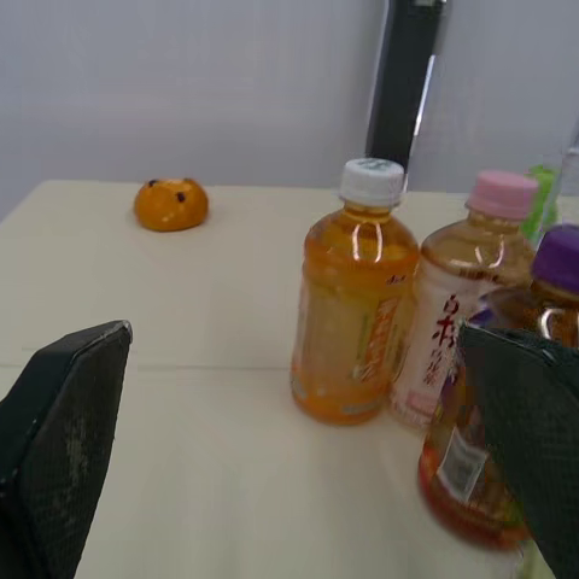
If the orange toy were picked up and set down at the yellow bottle, it would have traveled across the image to the right.
Pushing the yellow bottle to the orange toy moves it, in depth from the camera, farther
